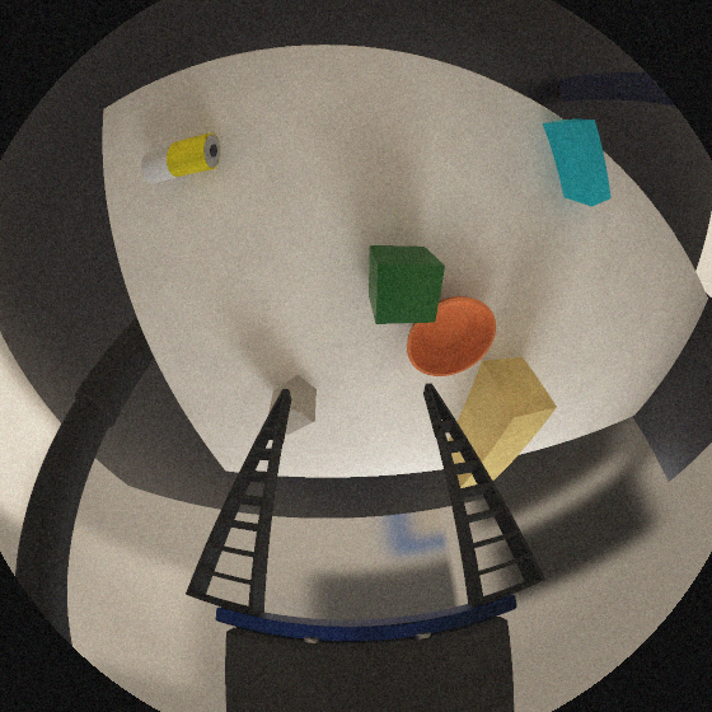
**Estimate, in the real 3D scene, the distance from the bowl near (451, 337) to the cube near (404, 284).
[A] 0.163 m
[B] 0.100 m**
B

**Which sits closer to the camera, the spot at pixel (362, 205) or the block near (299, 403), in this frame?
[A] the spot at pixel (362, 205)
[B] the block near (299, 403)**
A

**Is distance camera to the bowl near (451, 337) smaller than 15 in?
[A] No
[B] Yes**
B

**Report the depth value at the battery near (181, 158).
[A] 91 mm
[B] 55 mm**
A

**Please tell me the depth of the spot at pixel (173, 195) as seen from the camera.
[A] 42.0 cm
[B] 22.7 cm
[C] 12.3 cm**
C

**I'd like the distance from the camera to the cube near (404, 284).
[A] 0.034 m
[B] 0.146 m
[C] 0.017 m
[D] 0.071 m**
B

